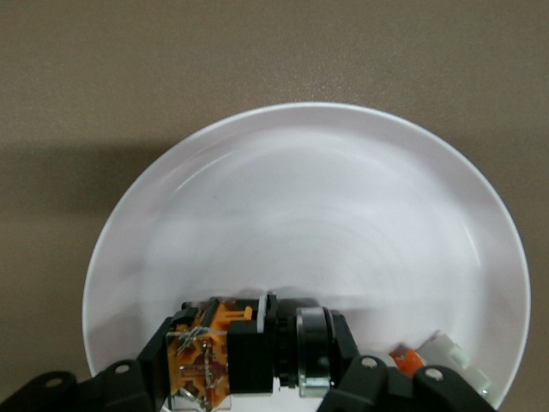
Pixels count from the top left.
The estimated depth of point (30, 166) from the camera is 13.8 centimetres.
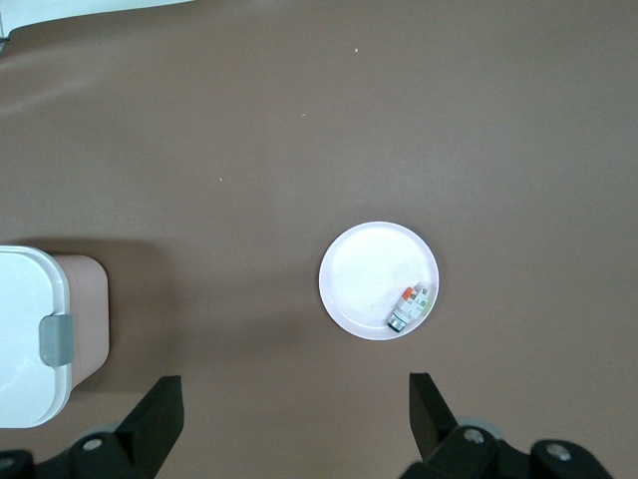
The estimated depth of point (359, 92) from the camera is 60.2 centimetres.
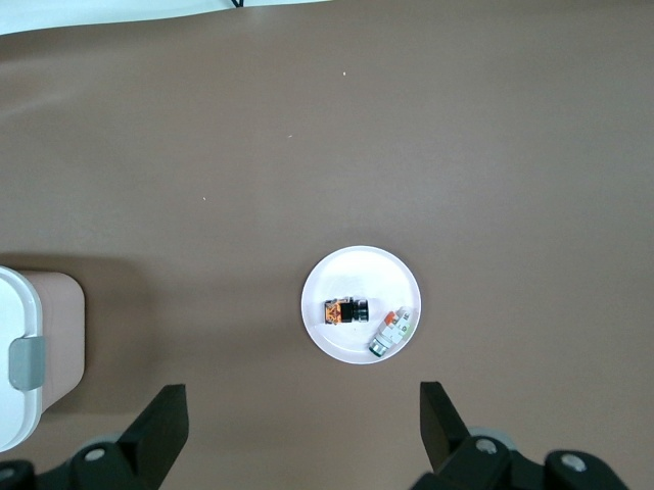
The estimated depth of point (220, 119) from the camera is 62.3 centimetres.
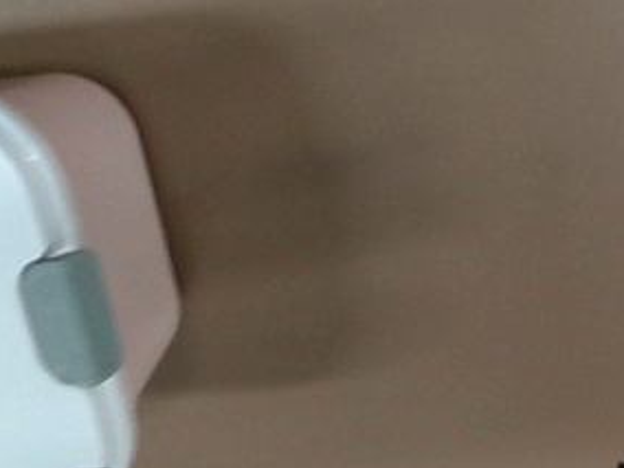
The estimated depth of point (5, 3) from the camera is 53.7 centimetres.
